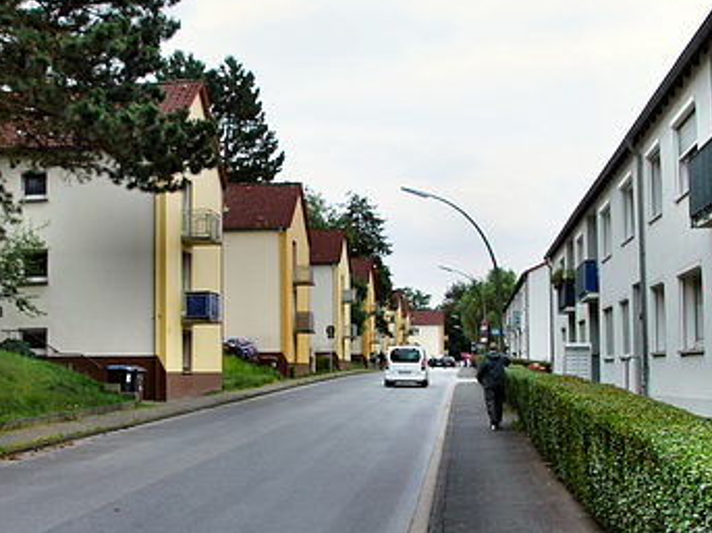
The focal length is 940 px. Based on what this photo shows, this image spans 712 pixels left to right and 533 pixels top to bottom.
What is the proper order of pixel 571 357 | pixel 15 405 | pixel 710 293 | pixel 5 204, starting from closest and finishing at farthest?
1. pixel 710 293
2. pixel 15 405
3. pixel 5 204
4. pixel 571 357

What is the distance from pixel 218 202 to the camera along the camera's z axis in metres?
36.1

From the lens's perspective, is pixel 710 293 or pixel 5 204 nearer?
pixel 710 293

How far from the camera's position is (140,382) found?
2589 centimetres

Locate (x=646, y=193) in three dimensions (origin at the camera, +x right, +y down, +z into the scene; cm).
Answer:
(620, -154, 2067)

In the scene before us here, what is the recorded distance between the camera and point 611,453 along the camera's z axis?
744 cm

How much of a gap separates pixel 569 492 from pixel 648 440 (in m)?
4.56

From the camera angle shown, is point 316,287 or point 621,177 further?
point 316,287

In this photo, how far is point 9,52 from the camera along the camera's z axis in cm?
1828

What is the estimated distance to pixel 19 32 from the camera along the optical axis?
678 inches

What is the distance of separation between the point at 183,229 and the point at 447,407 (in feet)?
36.5

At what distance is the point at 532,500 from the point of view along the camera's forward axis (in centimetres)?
1009

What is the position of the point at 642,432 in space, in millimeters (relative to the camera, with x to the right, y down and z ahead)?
(1979, 1156, 6592)

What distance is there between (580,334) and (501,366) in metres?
14.6

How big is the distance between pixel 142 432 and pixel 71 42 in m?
7.67

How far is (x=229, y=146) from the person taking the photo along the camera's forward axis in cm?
6734

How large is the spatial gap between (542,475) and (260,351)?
36.2 m

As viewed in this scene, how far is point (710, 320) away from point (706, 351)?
580mm

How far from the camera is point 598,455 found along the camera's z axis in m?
8.09

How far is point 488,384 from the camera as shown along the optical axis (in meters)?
19.2

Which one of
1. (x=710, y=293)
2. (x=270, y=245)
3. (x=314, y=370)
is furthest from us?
(x=314, y=370)

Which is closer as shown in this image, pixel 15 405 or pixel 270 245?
pixel 15 405

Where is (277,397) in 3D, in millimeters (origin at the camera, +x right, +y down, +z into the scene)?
(-2664, 4408, 31303)
